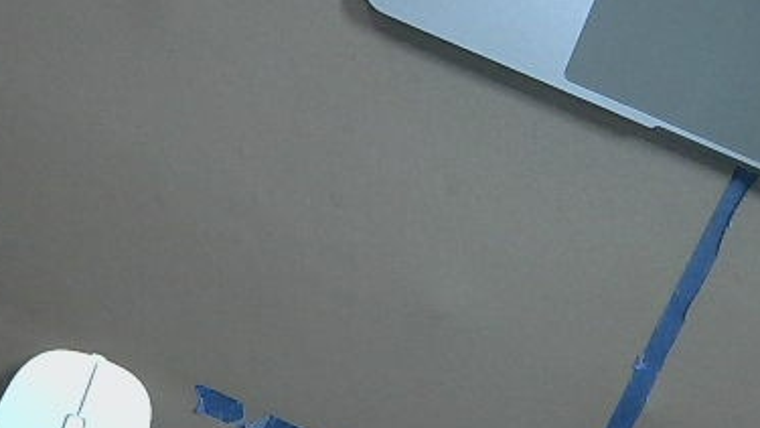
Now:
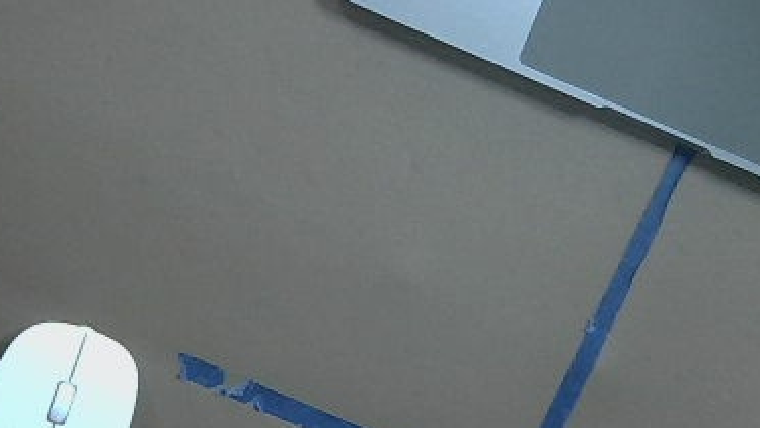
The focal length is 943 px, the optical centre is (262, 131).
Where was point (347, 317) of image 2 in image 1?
[376, 349]
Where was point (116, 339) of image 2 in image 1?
[129, 369]
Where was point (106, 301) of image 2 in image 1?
[119, 328]
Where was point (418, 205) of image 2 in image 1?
[453, 231]
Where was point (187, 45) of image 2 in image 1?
[207, 58]
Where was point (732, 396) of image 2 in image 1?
out of view
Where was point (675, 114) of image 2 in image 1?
[734, 135]
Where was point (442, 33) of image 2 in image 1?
[480, 46]
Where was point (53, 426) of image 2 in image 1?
out of view
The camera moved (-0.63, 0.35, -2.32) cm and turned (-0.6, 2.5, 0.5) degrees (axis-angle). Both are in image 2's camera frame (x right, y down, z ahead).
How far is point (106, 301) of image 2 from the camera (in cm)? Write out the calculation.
In image 1: (119, 328)
Lens distortion: small
With the camera's turn undone = (119, 328) rotated by (0.6, -2.5, -0.5) degrees = (79, 321)
Shift in x = 79 - 106 = -27 px
Pixels from centre = 79 - 262 = -183 px
Depth = (focal length * move right - pixels from centre * move ahead) / shift = (943 * (-0.63) - (-183) * (-2.32)) / (-27) = (-594.09 - 424.56) / (-27) = -1018.65 / (-27) = 37.7 cm
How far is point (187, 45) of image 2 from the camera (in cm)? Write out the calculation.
In image 1: (207, 58)
Lens distortion: small
With the camera's turn undone = (207, 58) rotated by (0.6, -2.5, -0.5) degrees = (165, 48)
Shift in x = 165 - 187 = -22 px
Pixels from centre = 165 - 262 = -97 px
Depth = (focal length * move right - pixels from centre * move ahead) / shift = (943 * (-0.63) - (-97) * (-2.32)) / (-22) = (-594.09 - 225.04) / (-22) = -819.13 / (-22) = 37.2 cm
